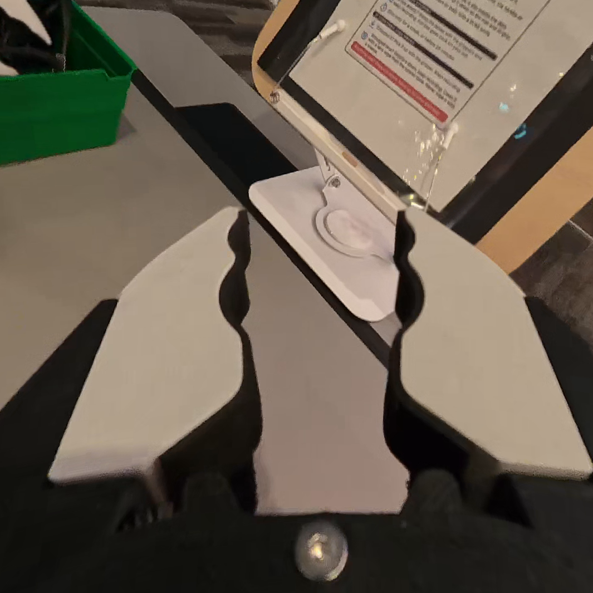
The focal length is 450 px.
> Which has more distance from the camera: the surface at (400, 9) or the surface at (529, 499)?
the surface at (400, 9)
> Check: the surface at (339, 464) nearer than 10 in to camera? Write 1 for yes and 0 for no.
0
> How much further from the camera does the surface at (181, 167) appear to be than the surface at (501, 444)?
17.9 in
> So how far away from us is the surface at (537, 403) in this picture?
2.8 in
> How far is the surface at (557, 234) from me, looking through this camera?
89.9 in
